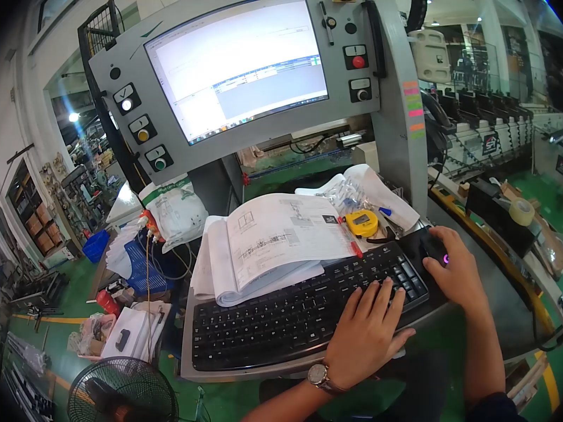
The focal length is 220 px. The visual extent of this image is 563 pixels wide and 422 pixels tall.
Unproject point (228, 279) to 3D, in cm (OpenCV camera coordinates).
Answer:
(-9.6, 12.3, 36.9)

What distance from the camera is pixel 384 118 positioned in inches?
19.42

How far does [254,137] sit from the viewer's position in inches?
18.91

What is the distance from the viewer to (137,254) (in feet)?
2.706

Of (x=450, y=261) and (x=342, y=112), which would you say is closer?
(x=450, y=261)

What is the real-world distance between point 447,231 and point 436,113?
317 mm

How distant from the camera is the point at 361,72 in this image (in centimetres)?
40.7

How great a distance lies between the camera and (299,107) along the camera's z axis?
455mm

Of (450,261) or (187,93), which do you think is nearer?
(450,261)

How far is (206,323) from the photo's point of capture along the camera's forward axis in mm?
363

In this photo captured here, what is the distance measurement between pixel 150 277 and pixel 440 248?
113.1 cm

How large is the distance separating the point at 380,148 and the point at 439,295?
46.6 cm

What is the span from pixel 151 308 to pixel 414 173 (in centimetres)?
110.3

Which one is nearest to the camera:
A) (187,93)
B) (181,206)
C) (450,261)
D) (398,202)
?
(450,261)

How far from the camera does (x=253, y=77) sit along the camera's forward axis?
15.30 inches

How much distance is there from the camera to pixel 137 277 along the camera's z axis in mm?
903

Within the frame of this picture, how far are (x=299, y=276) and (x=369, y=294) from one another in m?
0.139

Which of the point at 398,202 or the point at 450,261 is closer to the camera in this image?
the point at 450,261

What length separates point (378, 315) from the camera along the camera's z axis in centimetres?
26.0

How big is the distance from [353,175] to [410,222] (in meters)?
0.241

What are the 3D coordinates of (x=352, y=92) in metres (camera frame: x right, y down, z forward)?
(0.167, -0.282, 0.441)

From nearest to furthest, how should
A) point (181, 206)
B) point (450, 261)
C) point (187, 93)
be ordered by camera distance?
point (450, 261) < point (187, 93) < point (181, 206)

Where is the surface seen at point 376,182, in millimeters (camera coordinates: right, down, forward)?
(242, -74, 513)
